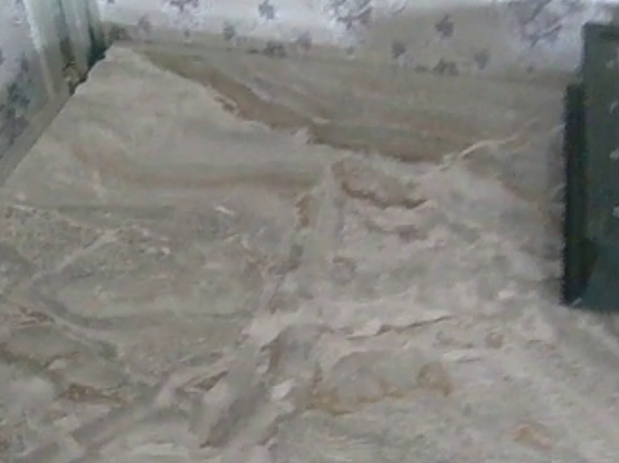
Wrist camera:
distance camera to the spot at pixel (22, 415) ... 28.8cm
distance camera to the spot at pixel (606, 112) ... 36.8cm
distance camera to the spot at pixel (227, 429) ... 28.4cm
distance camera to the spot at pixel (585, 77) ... 39.1cm
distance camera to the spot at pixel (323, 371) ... 30.5cm
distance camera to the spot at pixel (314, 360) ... 30.9cm
